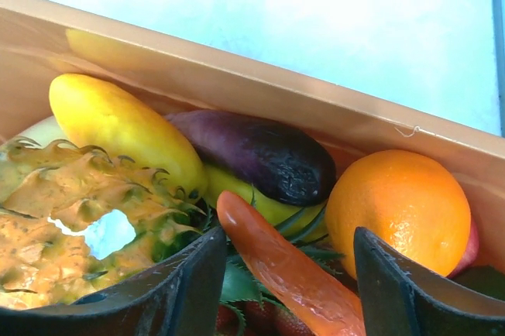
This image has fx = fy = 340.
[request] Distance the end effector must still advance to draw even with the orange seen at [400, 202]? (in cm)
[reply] 1.3 cm from the fingertips.
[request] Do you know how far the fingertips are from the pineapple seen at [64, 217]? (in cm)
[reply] Approximately 9.1 cm.
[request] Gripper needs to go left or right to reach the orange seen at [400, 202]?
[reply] right
